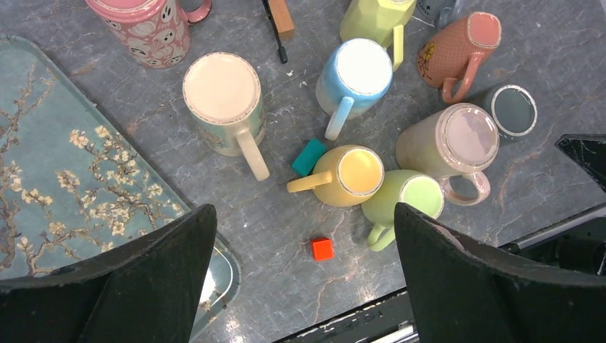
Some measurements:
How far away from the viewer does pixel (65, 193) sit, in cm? It's about 38 cm away.
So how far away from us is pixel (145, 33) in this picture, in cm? 34 cm from the camera.
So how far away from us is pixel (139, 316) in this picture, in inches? It's 3 in away.
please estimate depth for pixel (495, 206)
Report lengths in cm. Pixel (495, 206) sits about 49 cm away.
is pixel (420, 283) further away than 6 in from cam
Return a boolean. False
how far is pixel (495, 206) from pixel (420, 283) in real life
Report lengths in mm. That's roughly 451 mm.
